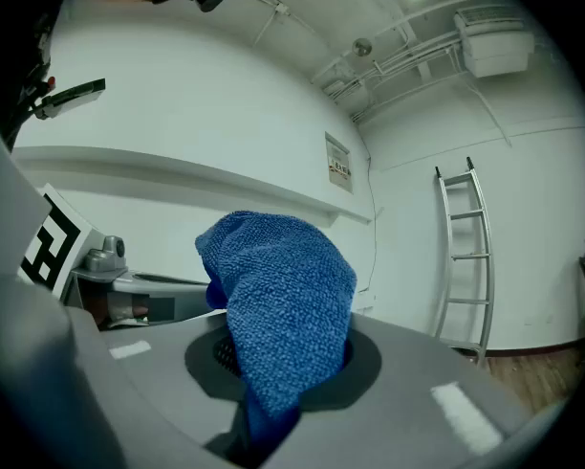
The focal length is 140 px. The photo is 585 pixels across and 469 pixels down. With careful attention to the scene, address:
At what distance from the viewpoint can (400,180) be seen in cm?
145.8

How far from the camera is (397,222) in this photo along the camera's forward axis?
4.841 ft

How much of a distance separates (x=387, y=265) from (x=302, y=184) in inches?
54.73

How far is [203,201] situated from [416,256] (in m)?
1.987

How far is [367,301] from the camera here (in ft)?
4.714

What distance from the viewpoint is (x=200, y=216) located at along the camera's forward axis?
0.717m

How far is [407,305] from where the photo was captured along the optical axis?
1277 mm

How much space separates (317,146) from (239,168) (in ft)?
2.552

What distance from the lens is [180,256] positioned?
25.06 inches

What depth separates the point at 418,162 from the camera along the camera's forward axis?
127.8cm

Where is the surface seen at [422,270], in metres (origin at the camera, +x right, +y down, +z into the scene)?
(1.397, 0.384, 1.219)

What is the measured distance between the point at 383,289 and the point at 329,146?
1722 millimetres

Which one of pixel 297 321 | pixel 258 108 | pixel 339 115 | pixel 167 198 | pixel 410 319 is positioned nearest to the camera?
pixel 297 321

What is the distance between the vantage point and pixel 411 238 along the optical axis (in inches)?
52.92

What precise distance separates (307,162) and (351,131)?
1271mm

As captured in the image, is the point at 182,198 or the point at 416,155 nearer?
the point at 182,198

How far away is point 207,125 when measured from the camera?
1.966 feet

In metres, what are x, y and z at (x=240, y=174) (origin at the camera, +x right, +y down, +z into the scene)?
(-0.274, -0.316, 0.705)

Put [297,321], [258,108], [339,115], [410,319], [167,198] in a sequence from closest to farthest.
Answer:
[297,321] < [167,198] < [258,108] < [410,319] < [339,115]

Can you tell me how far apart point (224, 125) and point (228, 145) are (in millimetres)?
142

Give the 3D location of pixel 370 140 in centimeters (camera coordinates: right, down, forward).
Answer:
(113.1, -136.4, 173.1)

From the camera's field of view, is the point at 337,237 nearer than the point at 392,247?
Yes
